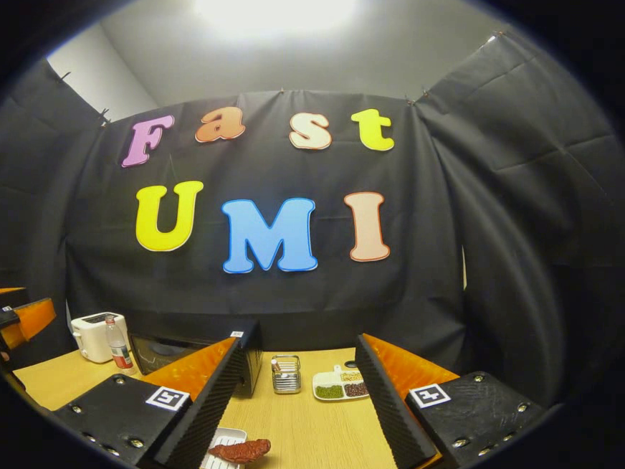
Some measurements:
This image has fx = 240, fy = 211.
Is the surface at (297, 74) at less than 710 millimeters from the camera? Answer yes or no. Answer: No.
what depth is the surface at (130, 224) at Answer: 780 millimeters.
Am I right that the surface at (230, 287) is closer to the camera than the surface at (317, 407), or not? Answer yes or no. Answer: No.
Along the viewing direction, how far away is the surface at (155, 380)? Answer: 69 millimeters.
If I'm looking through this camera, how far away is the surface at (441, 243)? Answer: 843 millimeters.
